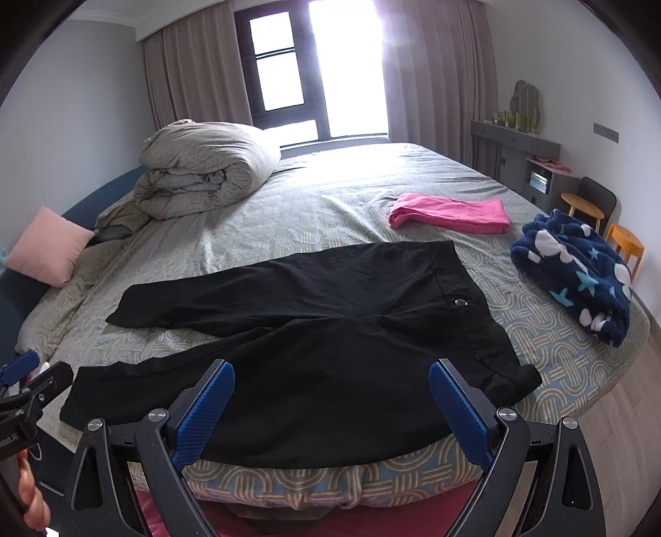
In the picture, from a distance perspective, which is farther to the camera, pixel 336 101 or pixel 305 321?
pixel 336 101

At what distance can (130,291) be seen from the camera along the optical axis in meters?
0.54

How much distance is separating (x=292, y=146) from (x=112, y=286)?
2.22 meters

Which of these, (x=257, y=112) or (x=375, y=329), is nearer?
(x=375, y=329)

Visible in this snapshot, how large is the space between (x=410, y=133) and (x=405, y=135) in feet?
0.23

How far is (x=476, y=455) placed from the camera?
6.2cm

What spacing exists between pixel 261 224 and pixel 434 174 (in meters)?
0.68

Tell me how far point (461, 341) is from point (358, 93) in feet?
8.82

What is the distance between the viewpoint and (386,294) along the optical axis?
15.13 inches

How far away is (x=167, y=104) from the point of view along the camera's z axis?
5.273 feet

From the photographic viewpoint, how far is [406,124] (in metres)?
2.04

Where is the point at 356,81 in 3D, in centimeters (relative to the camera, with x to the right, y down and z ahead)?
(25.0, -208.5, 193.6)

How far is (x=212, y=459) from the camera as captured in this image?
223mm

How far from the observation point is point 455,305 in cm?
33.4

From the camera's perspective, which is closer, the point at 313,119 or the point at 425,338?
the point at 425,338

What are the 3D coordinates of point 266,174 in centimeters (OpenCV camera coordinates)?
(-29.0, -51.0, 103.0)

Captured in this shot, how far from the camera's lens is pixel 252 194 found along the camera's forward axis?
38.76 inches
